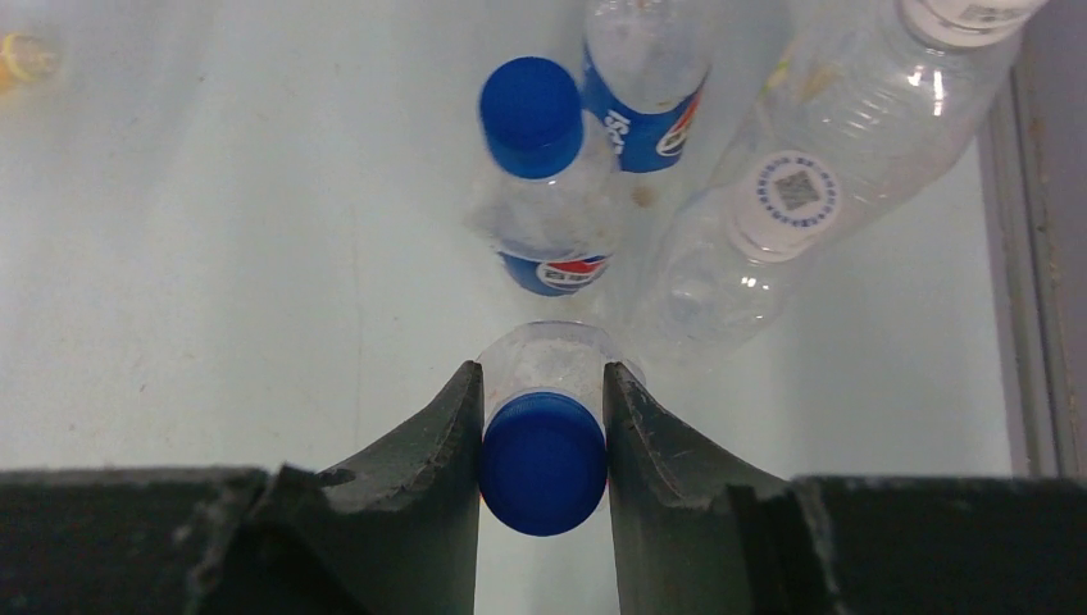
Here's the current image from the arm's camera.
Question: Which side edge of the frame is the white cap near (786, 199) closest to: left or right?
Answer: right

Question: On a mirror-reversed display of this view, which side of the white cap near (786, 199) would the blue cap near (545, 455) show up on, right or left?
Answer: right

Question: If the camera's near clipping plane were pushed steadily outward, which of the white cap near (786, 199) or the blue cap near (545, 455) would get clipped first?
Answer: the blue cap

